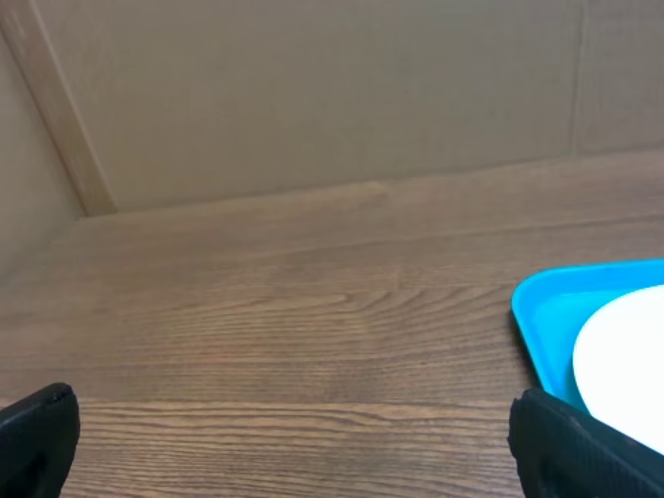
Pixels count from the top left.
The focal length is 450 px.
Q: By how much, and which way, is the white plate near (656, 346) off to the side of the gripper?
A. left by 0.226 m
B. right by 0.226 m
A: B.
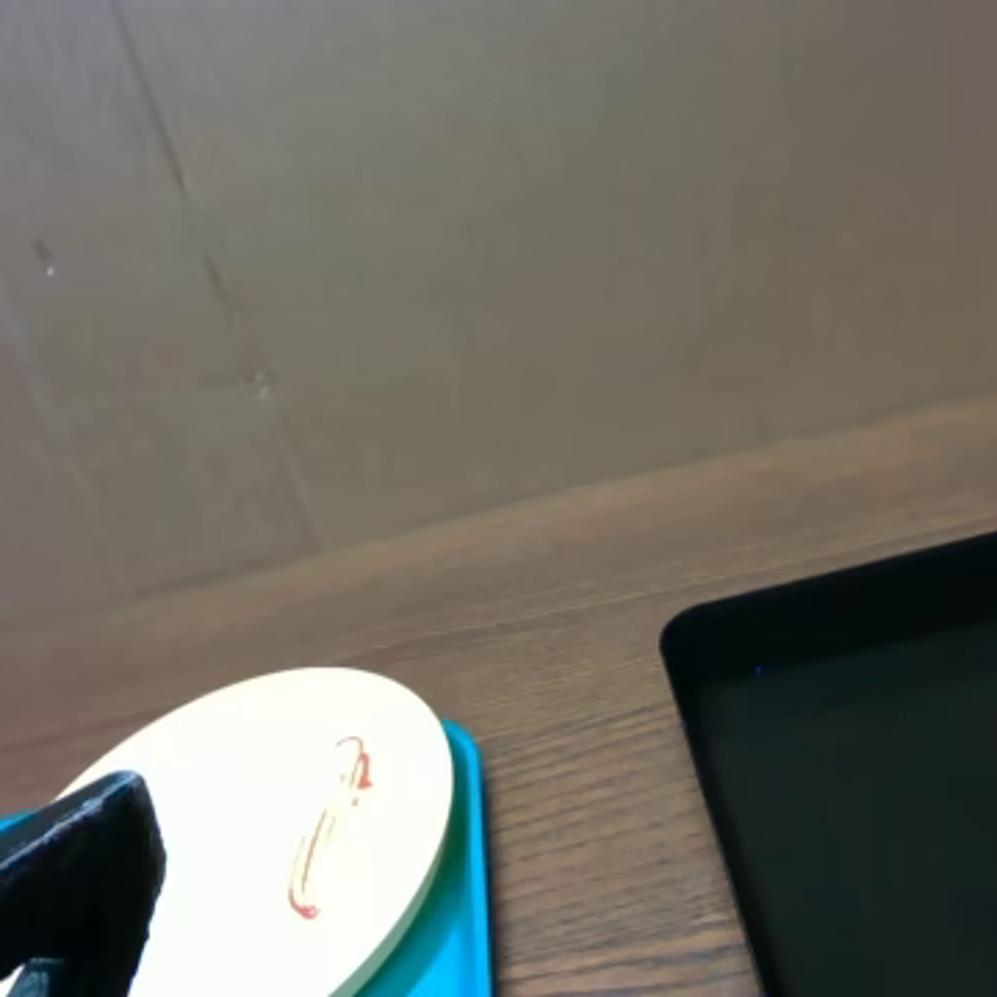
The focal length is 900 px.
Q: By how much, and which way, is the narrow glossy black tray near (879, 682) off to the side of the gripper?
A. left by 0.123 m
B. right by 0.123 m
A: B.
